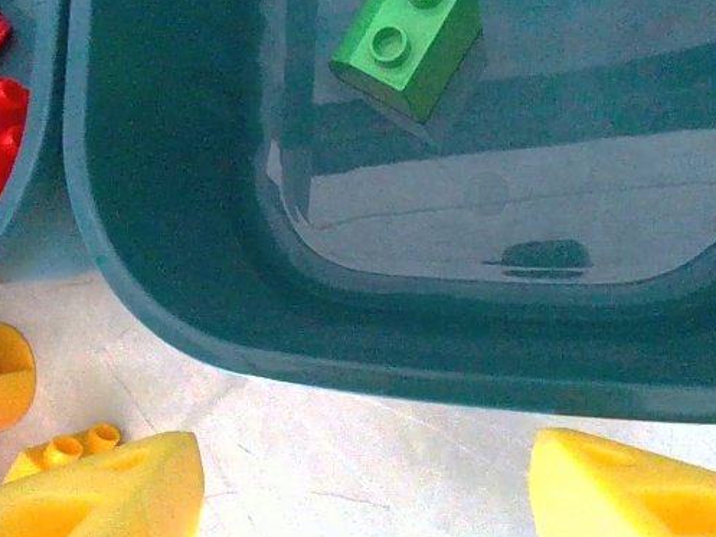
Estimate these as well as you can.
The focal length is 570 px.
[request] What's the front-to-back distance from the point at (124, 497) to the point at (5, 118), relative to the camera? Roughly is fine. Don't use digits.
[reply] Ten centimetres.
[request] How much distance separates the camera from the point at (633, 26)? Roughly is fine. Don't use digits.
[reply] Fourteen centimetres.
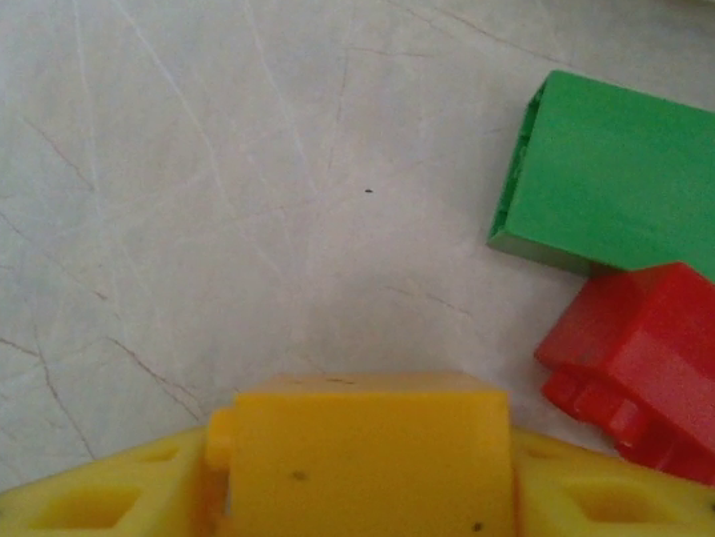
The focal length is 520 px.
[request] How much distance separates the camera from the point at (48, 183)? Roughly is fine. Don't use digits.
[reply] Eleven centimetres.
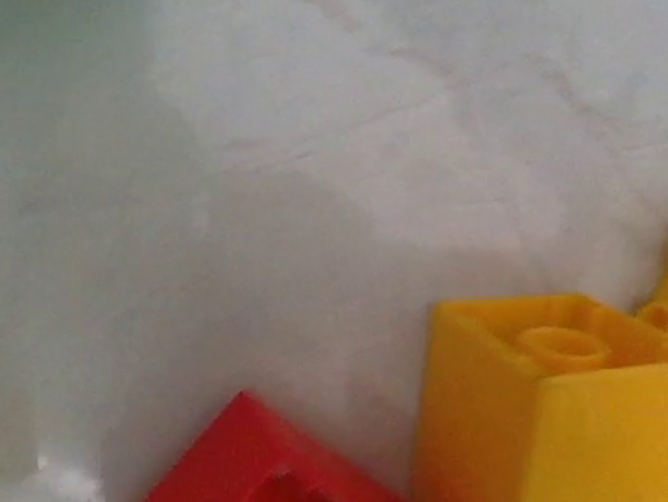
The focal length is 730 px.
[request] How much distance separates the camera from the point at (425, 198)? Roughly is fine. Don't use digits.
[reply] Twelve centimetres.
